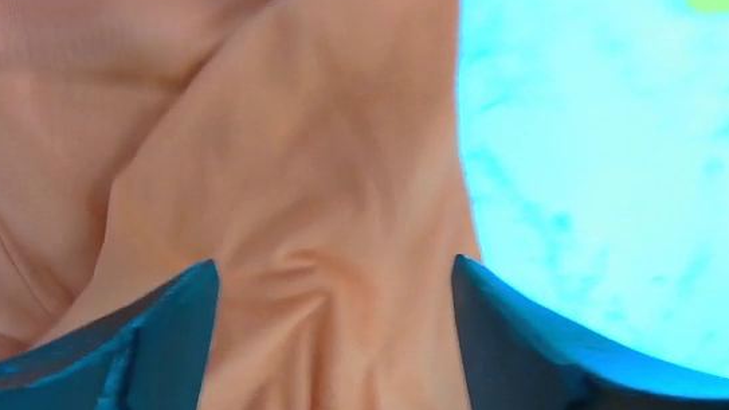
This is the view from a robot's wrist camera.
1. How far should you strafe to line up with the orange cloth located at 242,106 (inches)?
1.4 inches left
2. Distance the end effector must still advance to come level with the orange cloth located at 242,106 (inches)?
2.9 inches
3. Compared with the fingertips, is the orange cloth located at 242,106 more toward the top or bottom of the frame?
top
